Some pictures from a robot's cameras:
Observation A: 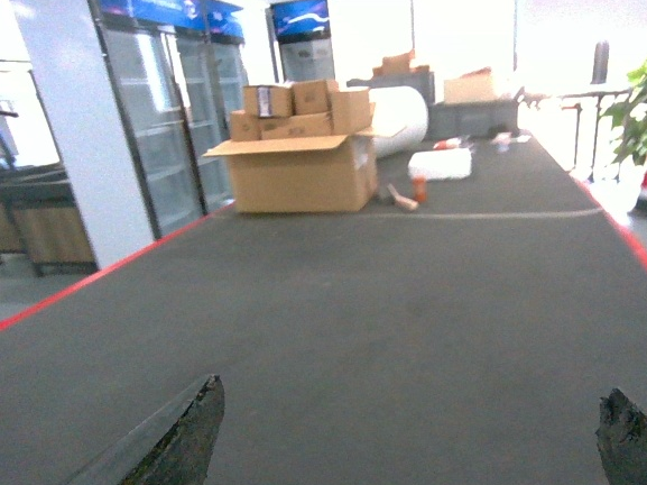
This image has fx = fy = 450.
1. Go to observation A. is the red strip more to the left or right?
left
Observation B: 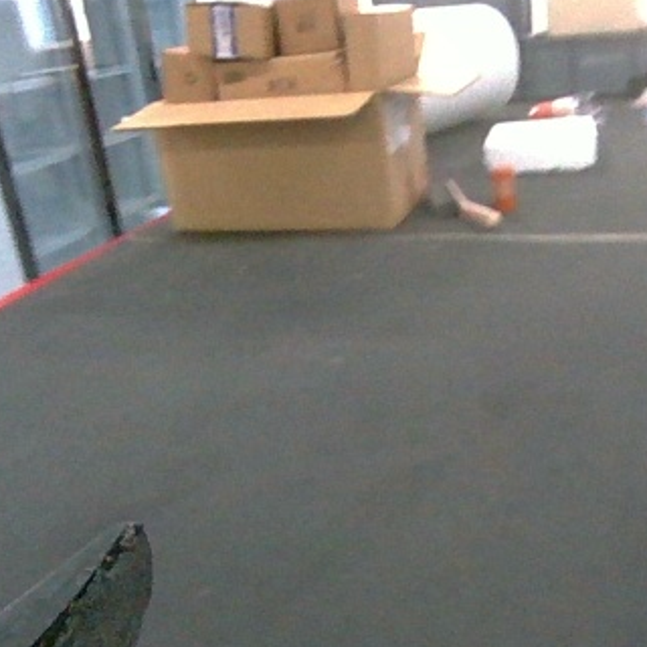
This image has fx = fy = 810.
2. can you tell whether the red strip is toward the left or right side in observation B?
left
